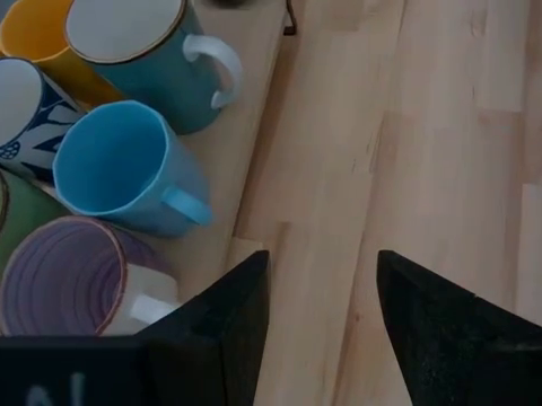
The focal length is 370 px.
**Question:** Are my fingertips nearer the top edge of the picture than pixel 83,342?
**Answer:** Yes

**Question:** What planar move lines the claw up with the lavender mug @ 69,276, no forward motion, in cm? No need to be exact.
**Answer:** Left: 17 cm and down: 8 cm

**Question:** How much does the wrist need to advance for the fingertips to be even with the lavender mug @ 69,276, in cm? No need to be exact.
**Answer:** 13 cm

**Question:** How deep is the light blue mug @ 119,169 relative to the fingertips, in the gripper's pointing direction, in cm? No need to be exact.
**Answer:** 19 cm

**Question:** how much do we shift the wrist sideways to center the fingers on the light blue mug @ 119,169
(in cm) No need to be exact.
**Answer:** Left: 15 cm

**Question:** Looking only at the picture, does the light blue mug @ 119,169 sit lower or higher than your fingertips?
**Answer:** Higher

